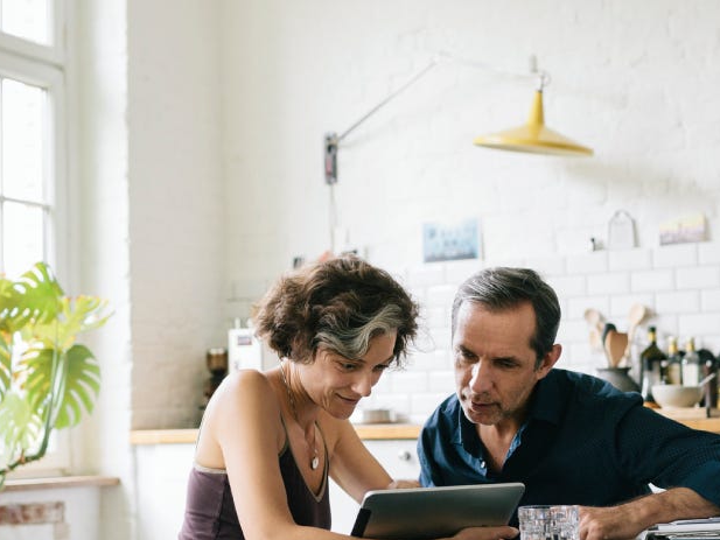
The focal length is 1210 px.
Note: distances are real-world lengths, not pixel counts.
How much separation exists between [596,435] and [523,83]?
10.2ft

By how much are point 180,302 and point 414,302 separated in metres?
3.04

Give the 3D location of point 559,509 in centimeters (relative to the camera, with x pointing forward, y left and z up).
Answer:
(182, -30, -36)

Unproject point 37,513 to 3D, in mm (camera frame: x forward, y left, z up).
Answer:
(4528, 1228, -930)

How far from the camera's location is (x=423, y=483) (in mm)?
2567

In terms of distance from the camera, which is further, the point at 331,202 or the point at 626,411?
the point at 331,202

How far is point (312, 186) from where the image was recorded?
566 cm

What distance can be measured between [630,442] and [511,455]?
23cm

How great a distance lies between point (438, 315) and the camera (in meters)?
5.33

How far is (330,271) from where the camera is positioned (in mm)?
2343

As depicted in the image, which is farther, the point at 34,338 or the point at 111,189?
the point at 111,189

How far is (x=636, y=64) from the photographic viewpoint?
201 inches

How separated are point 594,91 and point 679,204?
0.60 m

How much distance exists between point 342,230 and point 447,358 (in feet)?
2.70

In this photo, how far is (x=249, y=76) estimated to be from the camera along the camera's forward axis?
5860 millimetres

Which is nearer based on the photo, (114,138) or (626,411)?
(626,411)

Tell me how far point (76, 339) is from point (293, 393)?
103 inches

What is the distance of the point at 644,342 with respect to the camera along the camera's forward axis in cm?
485

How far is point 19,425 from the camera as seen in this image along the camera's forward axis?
4.06m

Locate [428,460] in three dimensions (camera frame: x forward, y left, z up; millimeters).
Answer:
(2568, -145, -403)

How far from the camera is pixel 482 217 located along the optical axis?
17.3 ft

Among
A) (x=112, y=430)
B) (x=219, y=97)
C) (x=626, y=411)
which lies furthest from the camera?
(x=219, y=97)

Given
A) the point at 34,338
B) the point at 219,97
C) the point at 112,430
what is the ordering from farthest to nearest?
the point at 219,97 > the point at 112,430 > the point at 34,338
